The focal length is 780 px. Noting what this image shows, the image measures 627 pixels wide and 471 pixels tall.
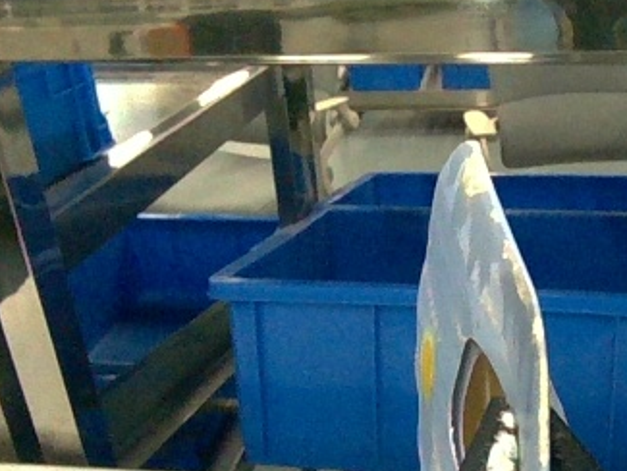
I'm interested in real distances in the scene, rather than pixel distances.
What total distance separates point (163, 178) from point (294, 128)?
0.408m

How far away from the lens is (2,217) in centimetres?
58.5

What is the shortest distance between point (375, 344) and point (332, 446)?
105mm

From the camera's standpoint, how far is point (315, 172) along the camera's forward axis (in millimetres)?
1308

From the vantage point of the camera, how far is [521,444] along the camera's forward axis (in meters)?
0.084

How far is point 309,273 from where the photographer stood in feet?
2.895

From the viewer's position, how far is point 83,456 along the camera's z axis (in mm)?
663

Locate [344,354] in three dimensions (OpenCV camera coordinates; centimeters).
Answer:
(2.7, 9.8, 64.4)

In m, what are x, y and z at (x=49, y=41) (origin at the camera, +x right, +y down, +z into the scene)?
(-0.163, -0.122, 0.525)

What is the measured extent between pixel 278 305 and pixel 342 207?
362 millimetres

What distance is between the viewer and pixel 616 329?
0.574 meters

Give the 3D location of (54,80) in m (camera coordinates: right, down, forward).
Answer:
(-0.258, -0.158, 0.846)

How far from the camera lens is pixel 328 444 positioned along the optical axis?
0.670 metres

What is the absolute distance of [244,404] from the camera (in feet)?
2.262

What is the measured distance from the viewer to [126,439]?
79.9 cm
